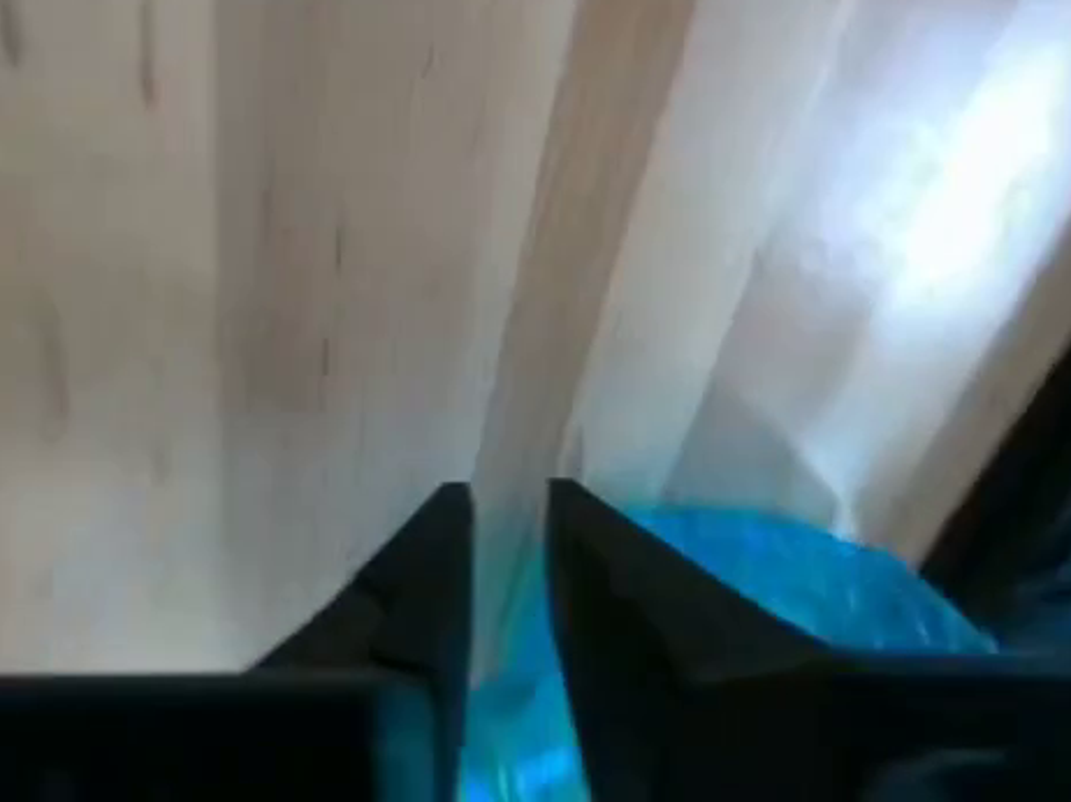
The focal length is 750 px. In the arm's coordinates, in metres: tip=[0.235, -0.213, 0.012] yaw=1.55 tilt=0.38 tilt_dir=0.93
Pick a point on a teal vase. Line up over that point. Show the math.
Teal vase: at (805, 580)
Where the gripper would land: (463, 429)
Gap right in the image ~ 0.064 m
Gap up in the image ~ -0.037 m
Image right, in the arm's axes = (cos(yaw), sin(yaw)) = (cos(1.55), sin(1.55)) = (0.021, 1.000)
Image up, in the arm's axes = (-sin(yaw), cos(yaw)) = (-1.000, 0.021)
Move = gap right * image right + gap up * image up = 0.064 * (0.021, 1.000) + (-0.037) * (-1.000, 0.021) = (0.038, 0.063) m
Target = tip + move = (0.235, -0.213) + (0.038, 0.063) = (0.273, -0.150) m
Length of the move = sqrt(0.038**2 + 0.063**2) = 0.074 m
Already lined up (within 0.02 m)? 0.074 >= 0.02, so no
